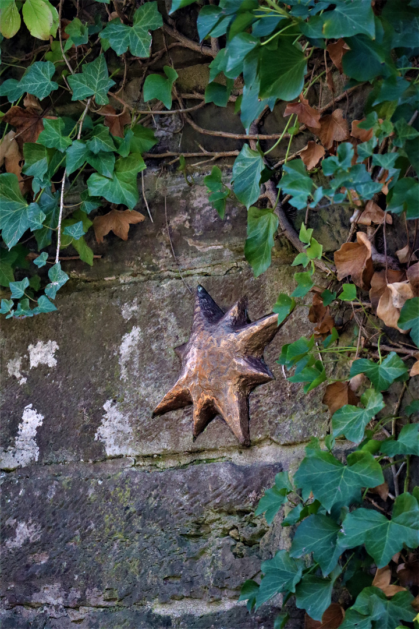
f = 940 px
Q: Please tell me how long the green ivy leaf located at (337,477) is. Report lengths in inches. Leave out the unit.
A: 3.0
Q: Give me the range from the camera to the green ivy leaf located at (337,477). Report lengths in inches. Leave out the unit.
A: 31.3
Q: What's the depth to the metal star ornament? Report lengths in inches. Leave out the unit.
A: 33.9
